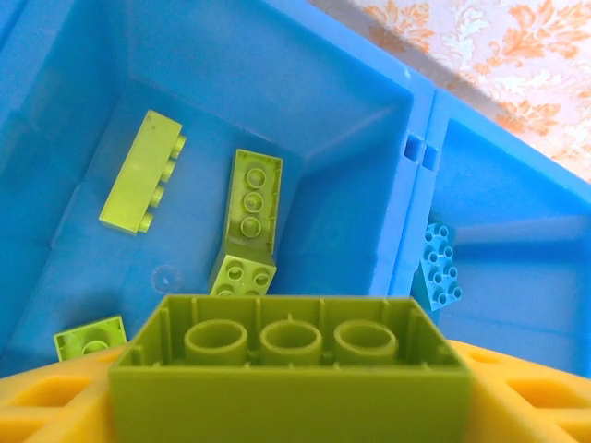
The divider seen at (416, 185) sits 16.1 cm from the camera.
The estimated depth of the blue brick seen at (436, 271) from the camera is 27.6 cm.
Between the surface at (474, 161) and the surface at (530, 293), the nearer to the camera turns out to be the surface at (474, 161).
